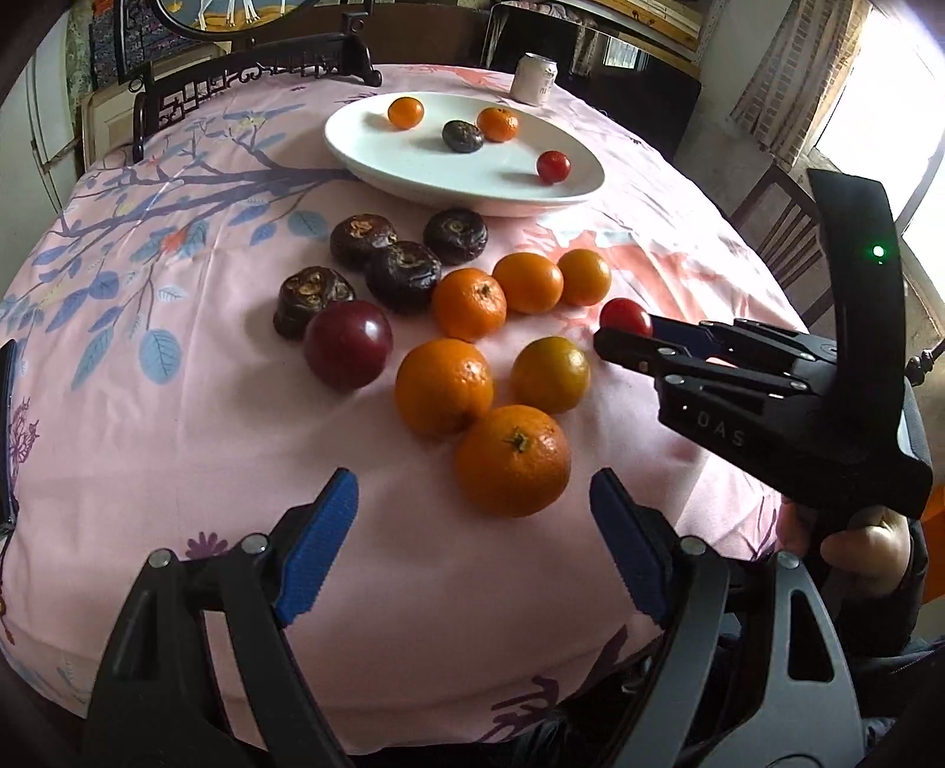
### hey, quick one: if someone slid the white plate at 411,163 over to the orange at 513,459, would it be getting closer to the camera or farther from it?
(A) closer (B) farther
A

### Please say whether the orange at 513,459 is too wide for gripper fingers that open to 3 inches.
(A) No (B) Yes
A

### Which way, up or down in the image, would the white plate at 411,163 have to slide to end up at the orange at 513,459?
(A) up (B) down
B

